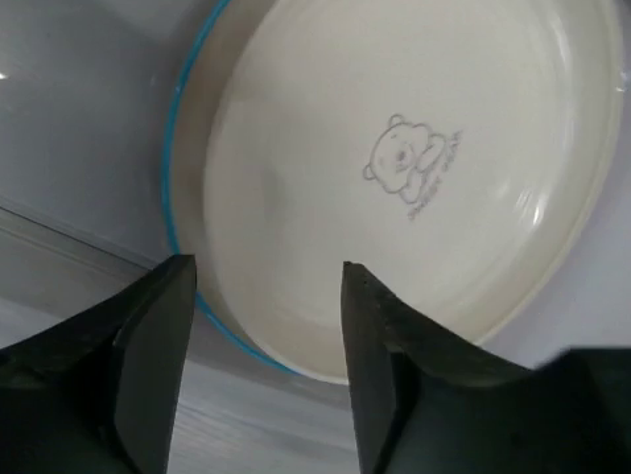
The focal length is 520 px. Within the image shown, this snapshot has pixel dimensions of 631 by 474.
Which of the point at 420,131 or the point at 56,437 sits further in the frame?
the point at 420,131

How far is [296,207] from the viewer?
8.79 inches

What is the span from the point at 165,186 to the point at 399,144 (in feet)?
0.347

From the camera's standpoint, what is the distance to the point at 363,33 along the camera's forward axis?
20.8cm

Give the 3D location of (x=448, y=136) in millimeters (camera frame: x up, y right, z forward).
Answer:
(48, 63, 248)

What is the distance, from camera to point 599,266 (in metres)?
0.356

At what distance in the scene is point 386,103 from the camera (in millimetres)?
226

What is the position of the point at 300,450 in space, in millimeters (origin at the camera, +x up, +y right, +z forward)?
(-117, -9, 289)

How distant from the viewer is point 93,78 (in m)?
0.184

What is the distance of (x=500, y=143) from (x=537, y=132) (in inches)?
0.94

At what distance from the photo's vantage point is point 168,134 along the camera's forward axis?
201 mm

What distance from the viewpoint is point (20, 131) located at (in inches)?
7.05

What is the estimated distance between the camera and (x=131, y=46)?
187 mm

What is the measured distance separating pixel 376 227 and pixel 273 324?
0.068m

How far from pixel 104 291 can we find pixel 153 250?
0.085 feet

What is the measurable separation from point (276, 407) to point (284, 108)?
0.155 m

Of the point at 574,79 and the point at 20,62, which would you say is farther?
the point at 574,79

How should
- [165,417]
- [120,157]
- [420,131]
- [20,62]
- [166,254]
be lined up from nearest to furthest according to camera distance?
[165,417] < [20,62] < [120,157] < [166,254] < [420,131]

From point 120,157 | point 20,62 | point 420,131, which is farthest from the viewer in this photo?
point 420,131

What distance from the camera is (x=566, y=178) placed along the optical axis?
28.5cm

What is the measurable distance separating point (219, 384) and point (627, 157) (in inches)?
11.19

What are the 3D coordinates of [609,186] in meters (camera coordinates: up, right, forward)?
(0.032, 0.185, 0.335)

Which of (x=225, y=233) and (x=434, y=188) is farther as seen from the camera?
(x=434, y=188)
